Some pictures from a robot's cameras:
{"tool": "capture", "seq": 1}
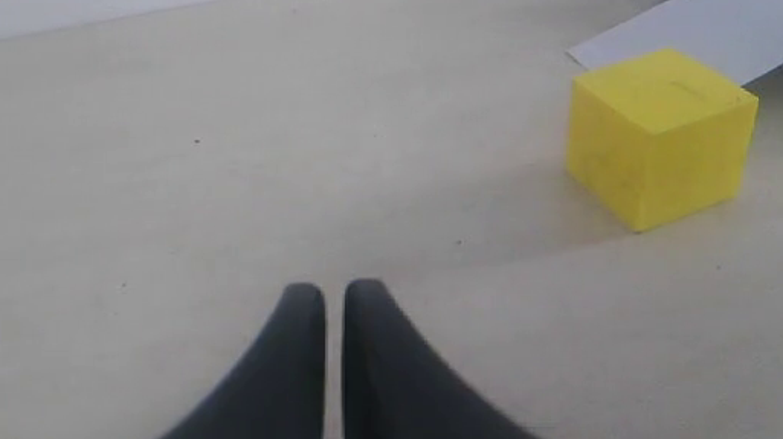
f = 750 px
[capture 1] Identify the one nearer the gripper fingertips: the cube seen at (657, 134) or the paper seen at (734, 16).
the cube
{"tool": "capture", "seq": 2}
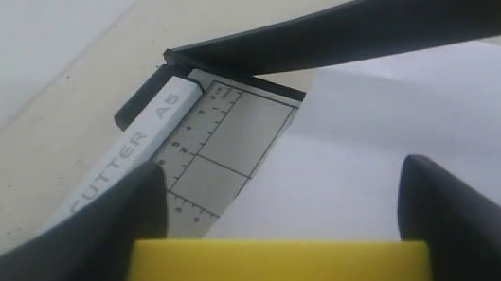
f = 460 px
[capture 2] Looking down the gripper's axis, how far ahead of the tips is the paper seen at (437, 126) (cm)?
9.2 cm
